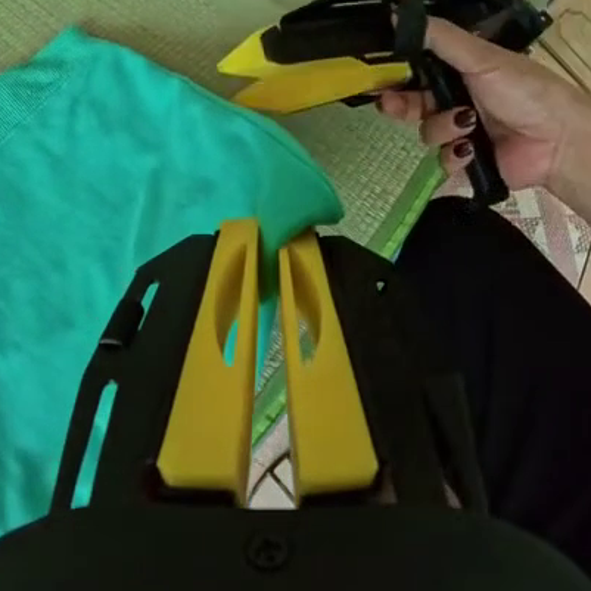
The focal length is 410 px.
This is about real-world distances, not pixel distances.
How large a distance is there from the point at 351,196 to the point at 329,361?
24.5 cm

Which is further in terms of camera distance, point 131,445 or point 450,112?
point 450,112

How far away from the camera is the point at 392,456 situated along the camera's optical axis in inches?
2.72

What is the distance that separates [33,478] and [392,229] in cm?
30.6

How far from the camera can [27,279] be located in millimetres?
232

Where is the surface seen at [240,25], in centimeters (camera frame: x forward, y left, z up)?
(31.5, 4.6, 23.8)

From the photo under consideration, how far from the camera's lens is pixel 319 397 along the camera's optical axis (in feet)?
0.258

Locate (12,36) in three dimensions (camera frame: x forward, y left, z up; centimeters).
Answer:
(25.0, 23.7, 21.0)

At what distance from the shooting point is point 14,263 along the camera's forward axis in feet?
0.757

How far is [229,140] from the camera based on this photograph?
0.273 meters

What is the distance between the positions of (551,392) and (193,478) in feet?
0.891

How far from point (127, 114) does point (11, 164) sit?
0.303 ft

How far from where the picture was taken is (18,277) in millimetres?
231

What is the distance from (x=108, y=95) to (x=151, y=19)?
9.5cm

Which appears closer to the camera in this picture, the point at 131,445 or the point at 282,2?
the point at 131,445

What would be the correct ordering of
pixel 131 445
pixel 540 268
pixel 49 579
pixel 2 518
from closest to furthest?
pixel 49 579 → pixel 131 445 → pixel 2 518 → pixel 540 268

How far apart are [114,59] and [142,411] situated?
0.297m

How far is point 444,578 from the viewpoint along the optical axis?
0.049 meters

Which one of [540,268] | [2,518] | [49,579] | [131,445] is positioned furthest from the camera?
[540,268]

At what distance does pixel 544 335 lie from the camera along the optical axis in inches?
10.72

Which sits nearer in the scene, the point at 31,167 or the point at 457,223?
the point at 31,167

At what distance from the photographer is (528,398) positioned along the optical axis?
0.837 ft

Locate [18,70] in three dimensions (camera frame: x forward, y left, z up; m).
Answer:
(0.244, 0.215, 0.169)
